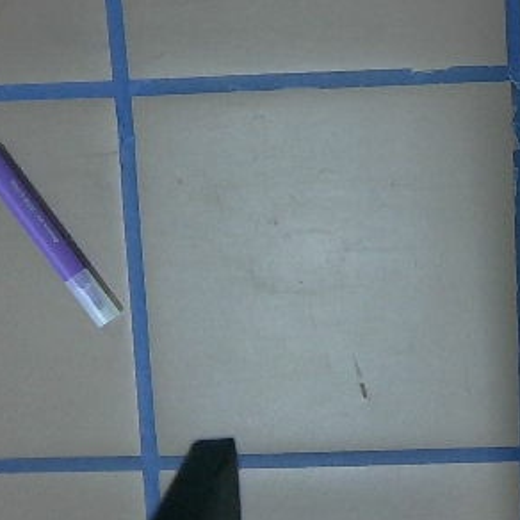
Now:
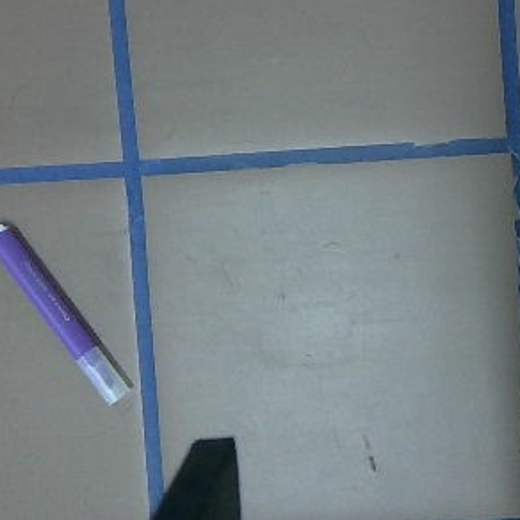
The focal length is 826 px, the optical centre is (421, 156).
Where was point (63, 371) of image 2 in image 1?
[52, 292]
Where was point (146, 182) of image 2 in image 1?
[137, 103]
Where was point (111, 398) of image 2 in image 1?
[101, 320]
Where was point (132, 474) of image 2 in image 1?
[122, 396]
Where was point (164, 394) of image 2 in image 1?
[154, 317]
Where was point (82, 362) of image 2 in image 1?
[71, 284]
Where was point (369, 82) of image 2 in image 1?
[367, 5]
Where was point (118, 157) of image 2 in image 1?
[107, 76]
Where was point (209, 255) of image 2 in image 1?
[200, 179]
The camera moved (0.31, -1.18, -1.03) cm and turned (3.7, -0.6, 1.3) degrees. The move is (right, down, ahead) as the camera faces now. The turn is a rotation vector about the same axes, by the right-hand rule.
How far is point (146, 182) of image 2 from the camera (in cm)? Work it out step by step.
In image 1: (137, 103)
Lens distortion: small
Without the rotation = (137, 103) rotated by (-3.7, 0.6, -1.3) degrees = (147, 163)
Parallax in y = 163 − 182 = -19 px
Pixels from centre = 163 − 156 = 7 px
Depth = (focal length × move down − pixels from centre × move ahead) ÷ parallax = (826 × (-1.18) − 7 × (-1.03)) ÷ (-19) = (-974.68 − (-7.21)) ÷ (-19) = -967.47 ÷ (-19) = 50.9 cm
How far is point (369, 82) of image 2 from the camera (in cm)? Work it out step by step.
In image 1: (367, 5)
Lens distortion: small
Without the rotation = (367, 5) rotated by (-3.7, 0.6, -1.3) degrees = (373, 61)
Parallax in y = 61 − 82 = -21 px
Pixels from centre = 61 − 156 = -95 px
Depth = (focal length × move down − pixels from centre × move ahead) ÷ parallax = (826 × (-1.18) − (-95) × (-1.03)) ÷ (-21) = (-974.68 − 97.85) ÷ (-21) = -1072.53 ÷ (-21) = 51.1 cm
